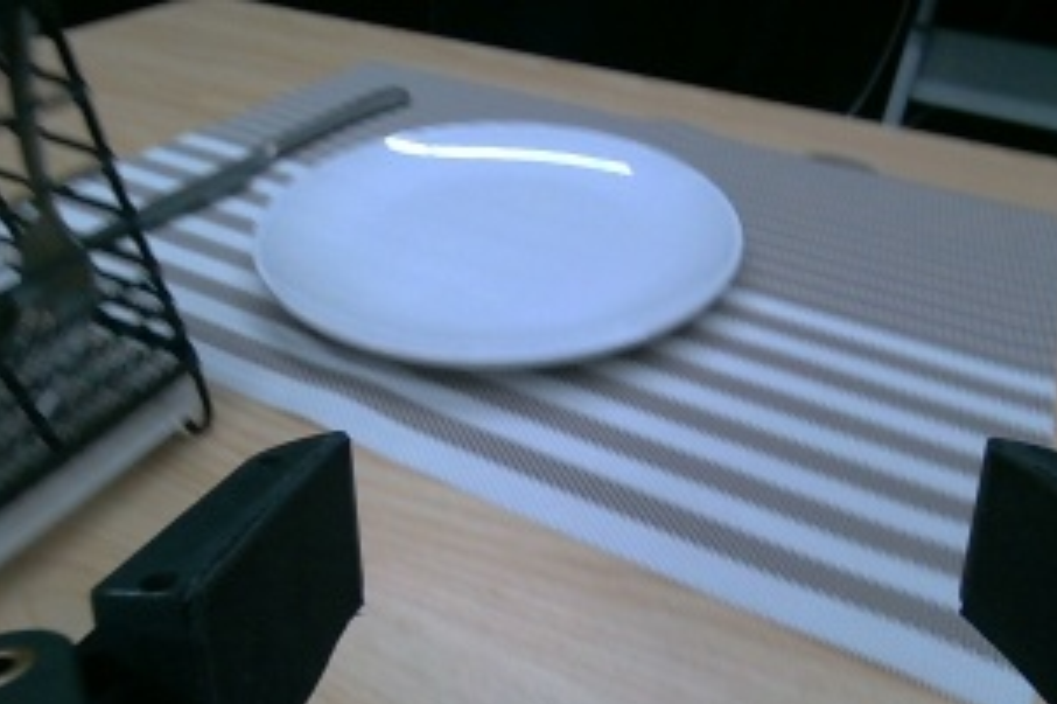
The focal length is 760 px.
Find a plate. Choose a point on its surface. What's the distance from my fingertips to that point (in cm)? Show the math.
Where the fingertips would meet: pixel (653, 464), depth ≈ 11.2 cm
Plate: pixel (477, 243), depth ≈ 33.5 cm
Ahead = object depth - fingertip depth = 33.5 - 11.2 = 22.3 cm
Right of the fingertips ≈ -6.0 cm
Down from the fingertips ≈ -8.4 cm
Total distance = sqrt(ahead^2 + right^2 + down^2) = sqrt(22.3^2 + (-6.0)^2 + (-8.4)^2) = 24.6 cm
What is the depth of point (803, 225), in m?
0.364
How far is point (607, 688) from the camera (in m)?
0.188
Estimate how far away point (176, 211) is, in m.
0.352
